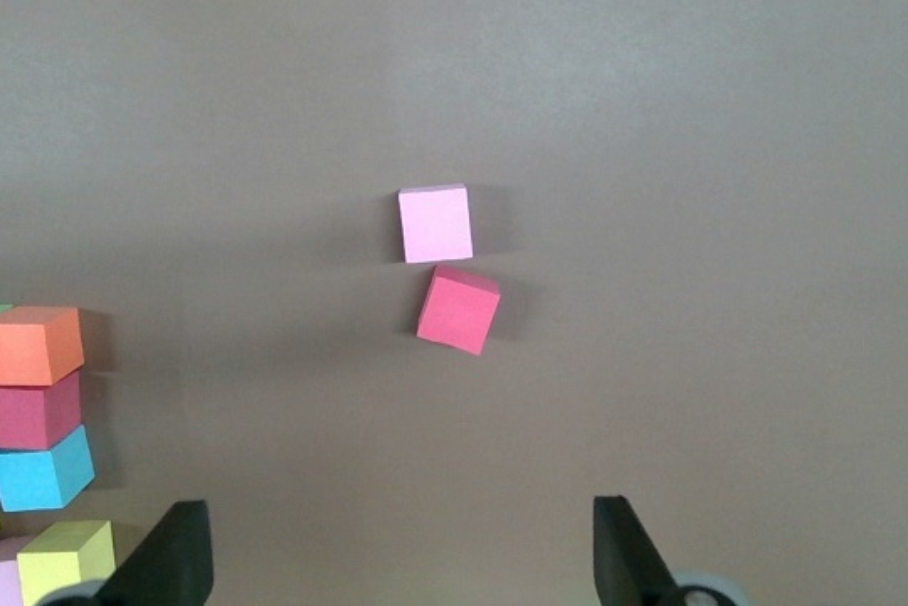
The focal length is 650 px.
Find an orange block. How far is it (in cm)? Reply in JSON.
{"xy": [31, 345], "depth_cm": 59.0}
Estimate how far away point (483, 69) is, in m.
0.59
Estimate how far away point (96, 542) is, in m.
0.67
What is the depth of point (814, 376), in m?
0.65
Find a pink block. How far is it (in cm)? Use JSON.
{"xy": [438, 223], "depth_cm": 56.1}
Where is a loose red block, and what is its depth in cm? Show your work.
Pixel: (458, 310)
Edges: (426, 299), (493, 320)
Apparent size = √((493 − 426)² + (320 − 299)²) = 70 px
Physical size ≈ 6.3 cm
Distance = focal length × physical size / apparent size = 650 × 6.3 / 70 = 58.5 cm
